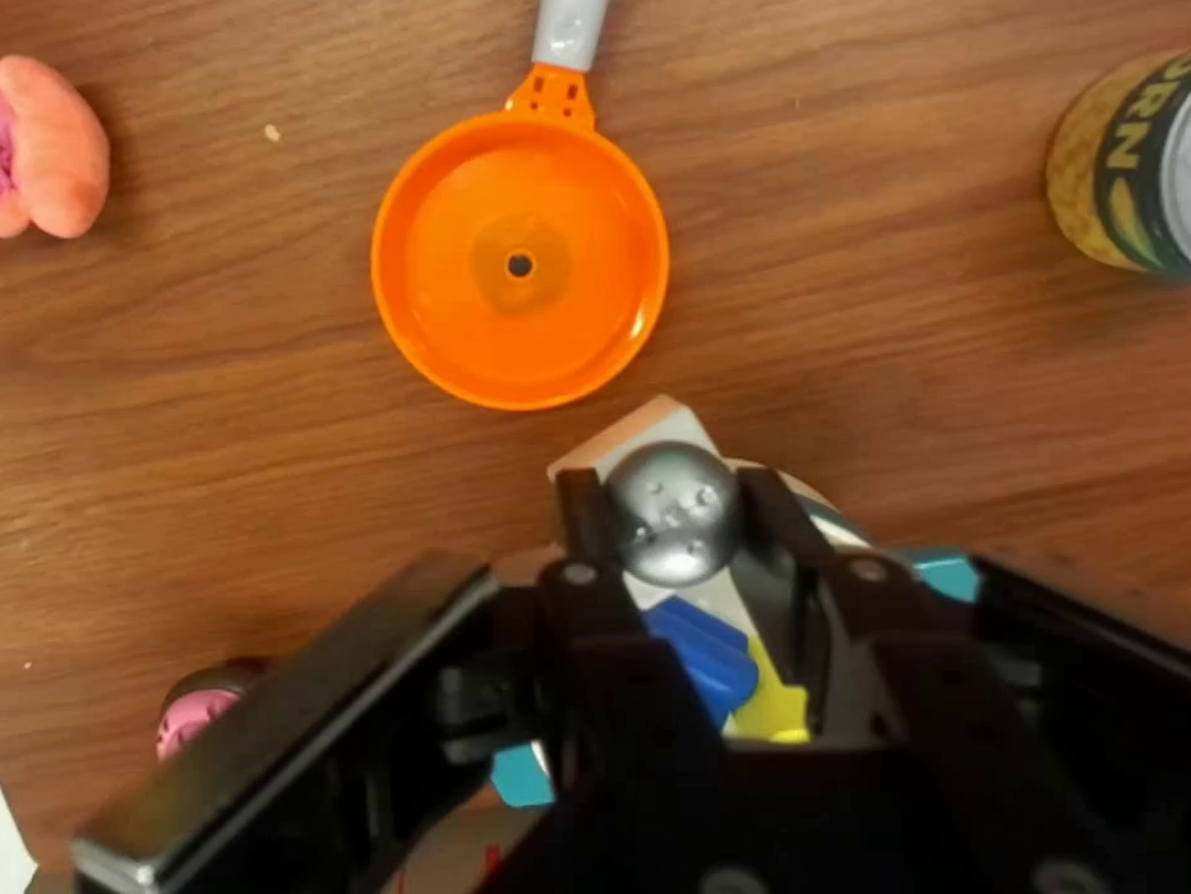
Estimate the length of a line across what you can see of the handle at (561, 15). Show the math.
True span ≈ 1.8 cm
Edges: (538, 11), (601, 24)
Span in pixels = sqrt((601 - 538)^2 + (24 - 11)^2) = 64 px
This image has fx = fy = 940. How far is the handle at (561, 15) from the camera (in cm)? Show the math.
Distance = focal length * true span / span in pixels = 940 * 1.8 / 64 = 26.4 cm
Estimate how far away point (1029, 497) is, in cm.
31.9
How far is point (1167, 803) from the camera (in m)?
0.101
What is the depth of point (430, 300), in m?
0.306
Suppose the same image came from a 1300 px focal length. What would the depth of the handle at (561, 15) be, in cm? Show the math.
Distance = focal length * true span / span in pixels = 1300 * 1.8 / 64 = 36.6 cm
